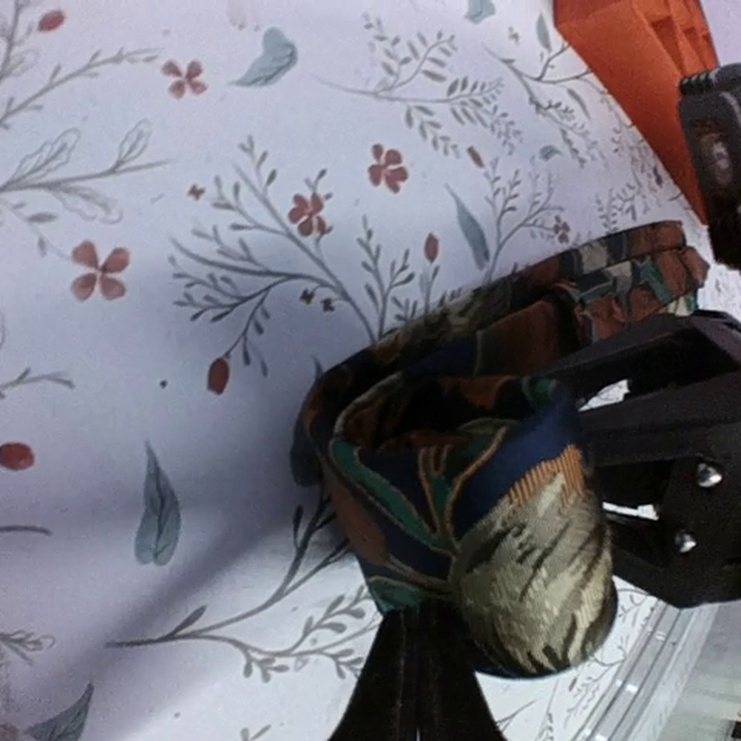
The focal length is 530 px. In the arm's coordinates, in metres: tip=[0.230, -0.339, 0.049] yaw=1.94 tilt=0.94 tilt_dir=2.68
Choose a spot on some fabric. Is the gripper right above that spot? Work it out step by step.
Fabric: pixel (463, 494)
Spot straight below the gripper: (418, 629)
Gap right in the image: about -0.003 m
Gap up in the image: about 0.029 m
Image right, in the arm's axes = (cos(yaw), sin(yaw)) = (cos(1.94), sin(1.94)) = (-0.361, 0.933)
Image up, in the arm's axes = (-sin(yaw), cos(yaw)) = (-0.933, -0.361)
Move = gap right * image right + gap up * image up = -0.003 * (-0.361, 0.933) + 0.029 * (-0.933, -0.361) = (-0.026, -0.013) m
Goal = tip + move = (0.230, -0.339) + (-0.026, -0.013) = (0.204, -0.352) m
Length of the move = sqrt((-0.026)^2 + (-0.013)^2) = 0.029 m
Lined up (within 0.02 m)? 0.029 >= 0.02, so no
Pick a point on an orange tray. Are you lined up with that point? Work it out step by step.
Orange tray: pixel (642, 45)
Spot straight below the gripper: (418, 629)
Gap right in the image: about 0.183 m
Gap up in the image: about 0.257 m
Image right, in the arm's axes = (cos(yaw), sin(yaw)) = (cos(1.94), sin(1.94)) = (-0.361, 0.933)
Image up, in the arm's axes = (-sin(yaw), cos(yaw)) = (-0.933, -0.361)
Move = gap right * image right + gap up * image up = 0.183 * (-0.361, 0.933) + 0.257 * (-0.933, -0.361) = (-0.306, 0.078) m
Goal = tip + move = (0.230, -0.339) + (-0.306, 0.078) = (-0.076, -0.261) m
Length of the move = sqrt((-0.306)^2 + 0.078^2) = 0.316 m
Lined up (within 0.02 m)? 0.316 >= 0.02, so no
